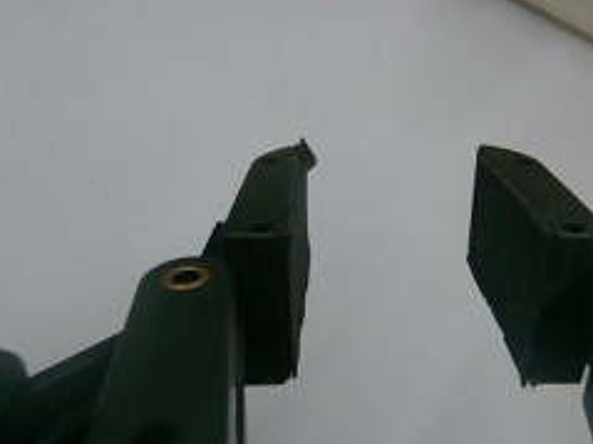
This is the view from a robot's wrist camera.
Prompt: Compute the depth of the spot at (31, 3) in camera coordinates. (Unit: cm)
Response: 30.8 cm.

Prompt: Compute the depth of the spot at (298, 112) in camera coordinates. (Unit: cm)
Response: 27.2 cm.

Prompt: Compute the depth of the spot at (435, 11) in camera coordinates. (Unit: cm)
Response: 34.3 cm.

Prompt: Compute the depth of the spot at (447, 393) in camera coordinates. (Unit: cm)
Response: 18.8 cm.

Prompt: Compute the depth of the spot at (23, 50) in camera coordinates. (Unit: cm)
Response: 28.3 cm.

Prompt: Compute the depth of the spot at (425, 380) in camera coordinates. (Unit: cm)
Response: 19.0 cm.

